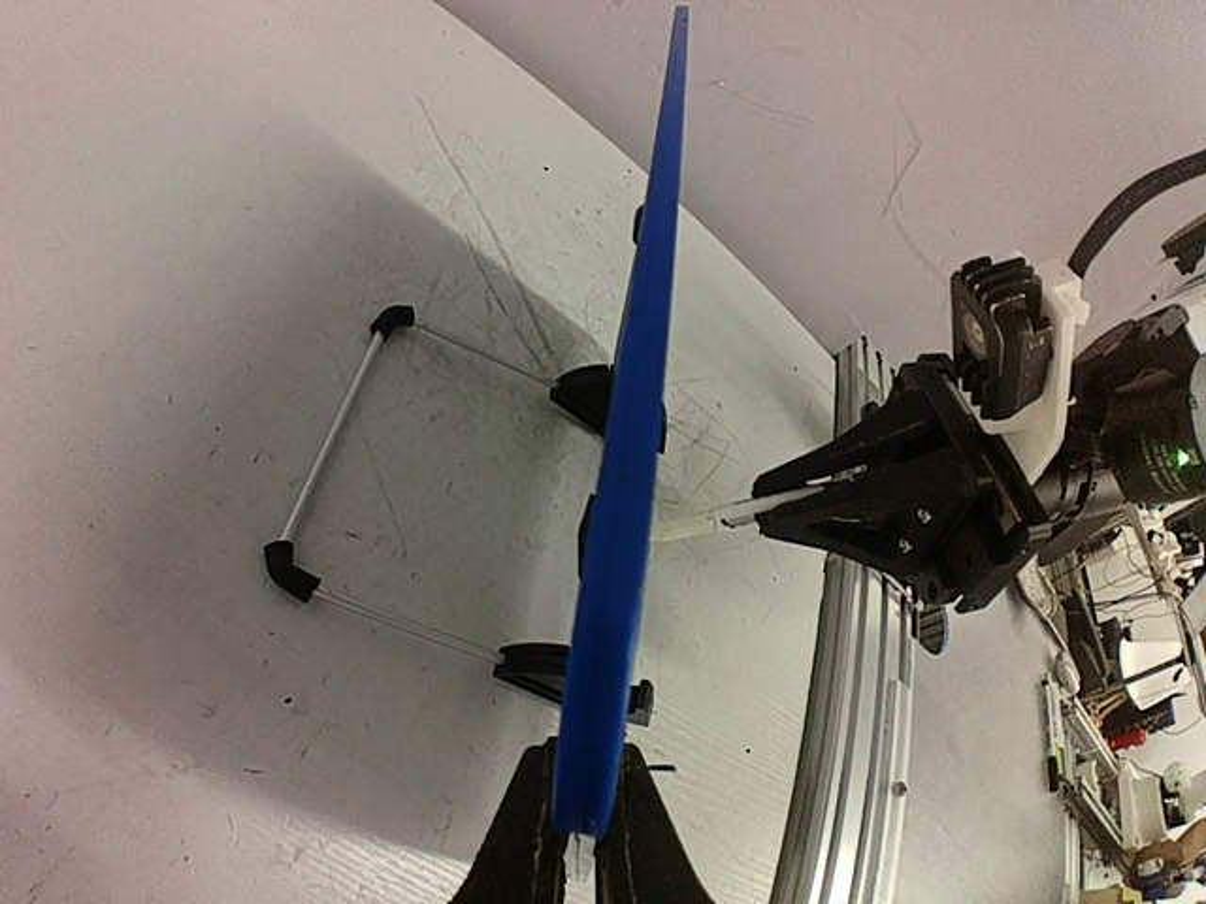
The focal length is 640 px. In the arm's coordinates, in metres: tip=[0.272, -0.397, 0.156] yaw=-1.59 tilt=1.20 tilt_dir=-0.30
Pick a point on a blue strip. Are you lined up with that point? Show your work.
Blue strip: pixel (609, 597)
Where the gripper would land if lowered vertically: (338, 802)
Error right in the picture ~ -0.027 m, ignoring height (the point only appears right of the landing spot because of the viewpoint)
Error up in the picture ~ 0.008 m
Picture right, in the arm's axes = (cos(yaw), sin(yaw)) = (cos(-1.59), sin(-1.59)) = (-0.019, -1.000)
Picture up, in the arm's axes = (-sin(yaw), cos(yaw)) = (1.000, -0.019)
Move = error right * picture right + error up * picture up = -0.027 * (-0.019, -1.000) + 0.008 * (1.000, -0.019) = (0.009, 0.027) m
Goal = tip + move = (0.272, -0.397) + (0.009, 0.027) = (0.281, -0.370) m
Distance to move = sqrt(0.009**2 + 0.027**2) = 0.028 m
Lined up (within 0.02 m)? 0.028 >= 0.02, so no
